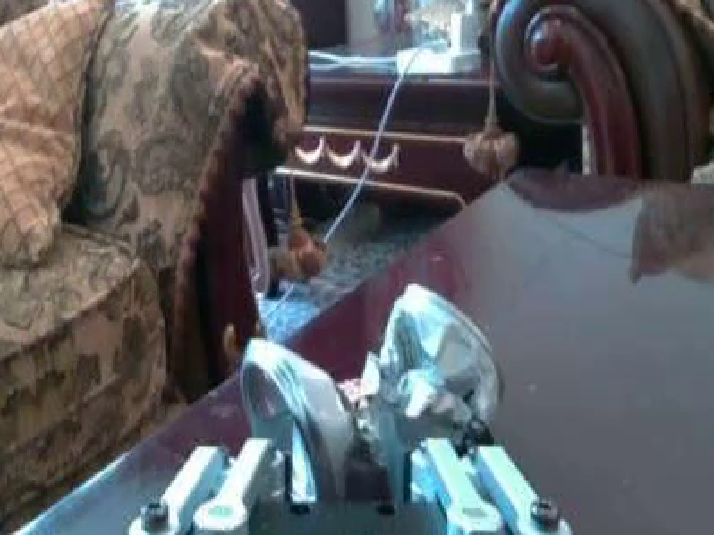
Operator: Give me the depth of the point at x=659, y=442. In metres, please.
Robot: Estimated at 0.242 metres.
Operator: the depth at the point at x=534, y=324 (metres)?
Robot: It's about 0.326 metres away.
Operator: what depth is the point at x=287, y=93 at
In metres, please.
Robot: The point at x=287, y=93 sits about 0.839 metres away.
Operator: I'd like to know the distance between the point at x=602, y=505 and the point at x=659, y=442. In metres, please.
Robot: Just about 0.044 metres.
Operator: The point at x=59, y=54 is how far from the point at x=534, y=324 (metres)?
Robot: About 0.743 metres.
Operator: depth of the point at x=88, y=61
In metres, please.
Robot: I'd estimate 0.809 metres.
